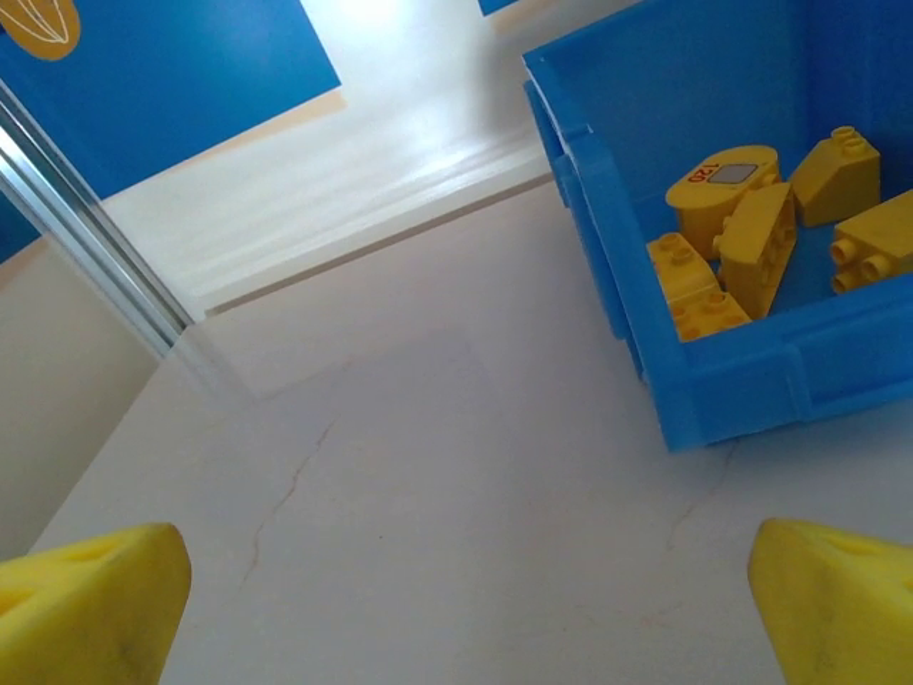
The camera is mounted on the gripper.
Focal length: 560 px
> How big is the sideways gap from the hand to the blue tray at (671, 82), and which way? (Unit: centimeters) A rough figure will do. Answer in JSON. Use signs: + is right.
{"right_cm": 12}
> Estimate the camera's range to the blue tray at (671, 82). (Unit: centimeters) A rough figure will do. Answer in JSON.
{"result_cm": 32}
> Operator here: in the gripper camera, should I jog up or down to aim at the blue tray at (671, 82)? Answer in JSON.
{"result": "up"}
